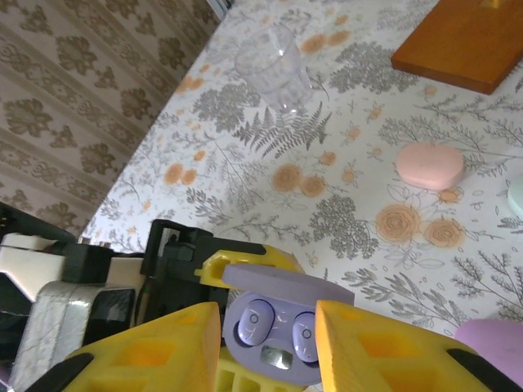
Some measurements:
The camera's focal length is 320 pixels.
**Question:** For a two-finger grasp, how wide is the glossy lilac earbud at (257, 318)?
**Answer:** 0.6 inches.

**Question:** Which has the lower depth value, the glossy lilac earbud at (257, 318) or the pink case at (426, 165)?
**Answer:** The glossy lilac earbud.

